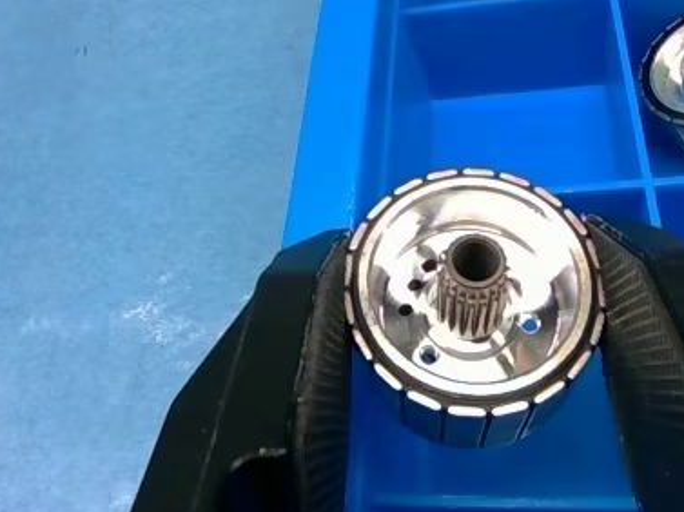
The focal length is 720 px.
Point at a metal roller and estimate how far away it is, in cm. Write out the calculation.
Position in the image: (474, 271)
Edges: (475, 169), (475, 445)
Apparent size = 445 − 169 = 276 px
True size ≈ 3.9 cm
Distance from the camera = focal length × true size / apparent size = 720 × 3.9 / 276 = 10.2 cm
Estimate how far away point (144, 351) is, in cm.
19.3
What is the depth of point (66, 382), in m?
0.19
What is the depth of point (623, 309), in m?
0.09
